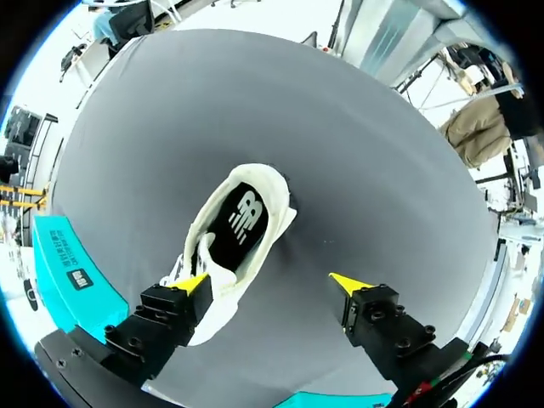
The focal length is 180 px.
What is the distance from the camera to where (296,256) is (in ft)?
0.795

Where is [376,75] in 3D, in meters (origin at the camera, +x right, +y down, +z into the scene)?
(0.401, -0.505, 0.449)

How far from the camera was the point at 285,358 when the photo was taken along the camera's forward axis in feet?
0.764

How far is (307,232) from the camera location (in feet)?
0.799

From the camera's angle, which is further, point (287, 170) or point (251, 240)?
point (287, 170)

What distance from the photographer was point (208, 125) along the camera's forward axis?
0.834 feet

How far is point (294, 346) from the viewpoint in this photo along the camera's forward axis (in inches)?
9.22

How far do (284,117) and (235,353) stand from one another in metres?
0.402

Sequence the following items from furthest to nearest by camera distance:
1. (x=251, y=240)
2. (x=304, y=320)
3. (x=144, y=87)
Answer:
(x=144, y=87) > (x=304, y=320) > (x=251, y=240)

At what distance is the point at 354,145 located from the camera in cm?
24.8

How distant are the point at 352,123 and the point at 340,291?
265 mm

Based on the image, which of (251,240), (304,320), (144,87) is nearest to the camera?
(251,240)

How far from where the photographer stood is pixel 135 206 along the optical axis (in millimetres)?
251

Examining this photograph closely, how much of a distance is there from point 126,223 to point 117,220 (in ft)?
0.094

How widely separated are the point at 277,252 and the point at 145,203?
0.231 m

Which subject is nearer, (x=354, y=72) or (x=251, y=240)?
(x=251, y=240)

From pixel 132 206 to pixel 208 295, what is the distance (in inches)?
10.44

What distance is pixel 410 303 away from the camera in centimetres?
23.3

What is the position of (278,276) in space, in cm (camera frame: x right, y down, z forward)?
(1.1, 9.6, 24.1)

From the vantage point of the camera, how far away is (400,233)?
0.789 feet

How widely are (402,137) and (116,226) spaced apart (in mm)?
566

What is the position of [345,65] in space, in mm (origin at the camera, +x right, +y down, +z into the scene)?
(153, -291, 256)
